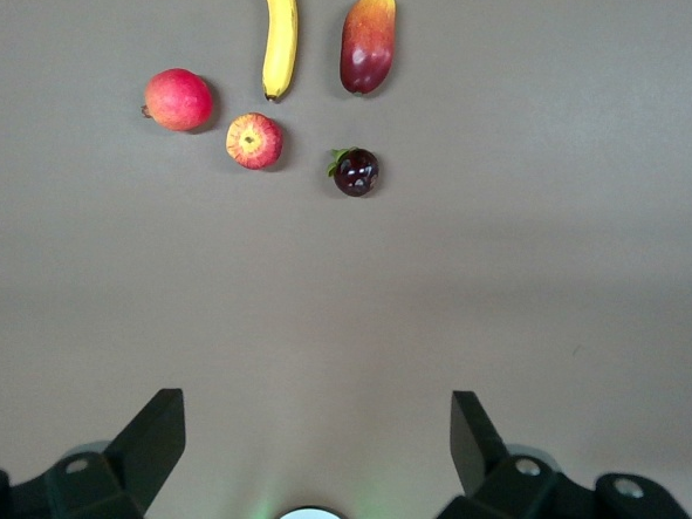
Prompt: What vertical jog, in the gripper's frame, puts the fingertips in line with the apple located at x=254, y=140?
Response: Up 6.0 in.

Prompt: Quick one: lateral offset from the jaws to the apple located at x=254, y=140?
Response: Left 4.0 in.

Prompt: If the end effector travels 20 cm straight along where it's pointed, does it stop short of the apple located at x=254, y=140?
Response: Yes.

